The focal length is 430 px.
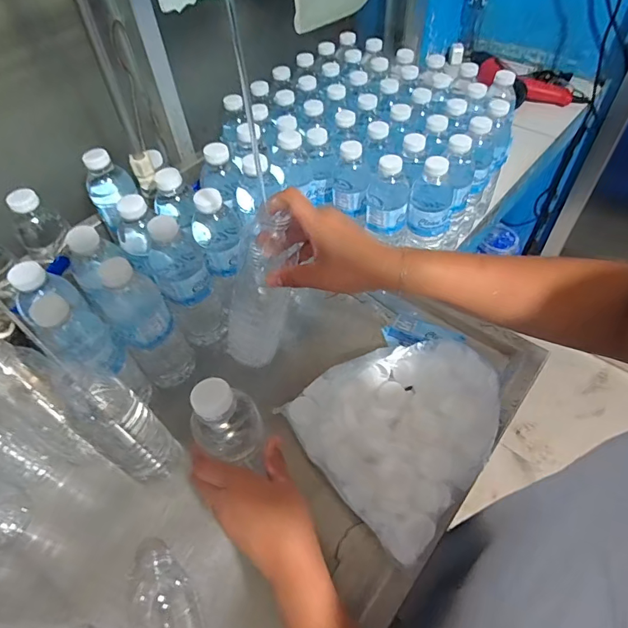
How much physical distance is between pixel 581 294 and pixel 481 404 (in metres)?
0.15

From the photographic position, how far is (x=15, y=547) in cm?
46.5

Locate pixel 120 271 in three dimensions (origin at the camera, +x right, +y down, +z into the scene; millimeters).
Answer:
(-192, -42, 428)

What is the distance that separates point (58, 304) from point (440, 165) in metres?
0.48

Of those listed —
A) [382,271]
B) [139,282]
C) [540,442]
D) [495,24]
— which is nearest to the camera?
[382,271]

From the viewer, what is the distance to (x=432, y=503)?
1.402 feet

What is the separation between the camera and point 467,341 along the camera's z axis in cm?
59.2

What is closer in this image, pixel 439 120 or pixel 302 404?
pixel 302 404

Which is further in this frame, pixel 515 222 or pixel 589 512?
pixel 515 222

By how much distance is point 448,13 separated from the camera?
111.6 centimetres

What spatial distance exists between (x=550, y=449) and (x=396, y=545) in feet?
3.75

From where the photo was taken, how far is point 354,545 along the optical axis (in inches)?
17.89

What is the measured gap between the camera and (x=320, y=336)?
61.2 centimetres

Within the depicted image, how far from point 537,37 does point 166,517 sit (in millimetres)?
1336

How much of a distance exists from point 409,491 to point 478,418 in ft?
0.34

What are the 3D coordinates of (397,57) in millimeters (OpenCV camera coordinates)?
(153, -469, 791)

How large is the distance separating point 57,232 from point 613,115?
4.170 feet

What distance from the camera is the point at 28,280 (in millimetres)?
428

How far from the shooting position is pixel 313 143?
636mm

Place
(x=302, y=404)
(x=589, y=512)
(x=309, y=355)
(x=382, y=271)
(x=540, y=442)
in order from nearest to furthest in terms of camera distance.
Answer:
(x=589, y=512) → (x=382, y=271) → (x=302, y=404) → (x=309, y=355) → (x=540, y=442)

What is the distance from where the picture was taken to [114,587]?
1.438 feet

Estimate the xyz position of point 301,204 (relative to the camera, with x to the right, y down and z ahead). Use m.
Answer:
(-0.011, -0.099, 0.388)

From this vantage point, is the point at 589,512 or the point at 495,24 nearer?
the point at 589,512
